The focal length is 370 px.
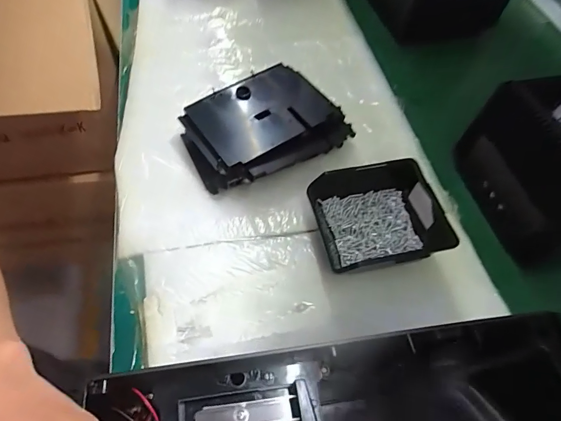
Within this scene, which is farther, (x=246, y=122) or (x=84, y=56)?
(x=84, y=56)

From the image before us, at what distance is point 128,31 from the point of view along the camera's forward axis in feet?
2.269

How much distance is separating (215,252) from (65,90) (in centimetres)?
50.5

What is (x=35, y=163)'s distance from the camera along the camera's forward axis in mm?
791

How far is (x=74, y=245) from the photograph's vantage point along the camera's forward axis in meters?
1.034

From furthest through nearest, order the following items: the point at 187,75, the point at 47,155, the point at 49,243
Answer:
the point at 49,243 > the point at 47,155 > the point at 187,75

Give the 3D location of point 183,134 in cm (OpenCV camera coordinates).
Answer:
(-13.9, -10.9, 52.8)

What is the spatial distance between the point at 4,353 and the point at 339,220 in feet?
1.142

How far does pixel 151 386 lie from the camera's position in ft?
0.926

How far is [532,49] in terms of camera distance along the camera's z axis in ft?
2.942

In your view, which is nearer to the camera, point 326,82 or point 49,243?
point 326,82

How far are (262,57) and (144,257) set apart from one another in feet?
1.358

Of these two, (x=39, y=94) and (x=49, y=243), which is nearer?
(x=39, y=94)

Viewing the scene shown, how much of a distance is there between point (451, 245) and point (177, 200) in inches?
12.91

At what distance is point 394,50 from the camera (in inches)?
35.35

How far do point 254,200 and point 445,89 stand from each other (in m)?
0.777

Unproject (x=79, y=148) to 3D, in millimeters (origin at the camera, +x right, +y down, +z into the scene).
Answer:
(-434, -134, 779)

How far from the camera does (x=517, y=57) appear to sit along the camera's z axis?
0.916m

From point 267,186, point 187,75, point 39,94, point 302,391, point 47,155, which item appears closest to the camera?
point 302,391

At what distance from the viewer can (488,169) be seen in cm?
50.3

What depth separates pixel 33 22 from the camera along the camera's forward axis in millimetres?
620

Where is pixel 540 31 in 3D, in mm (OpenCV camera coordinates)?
(575, -397, 866)

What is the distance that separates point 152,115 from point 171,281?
0.273 m
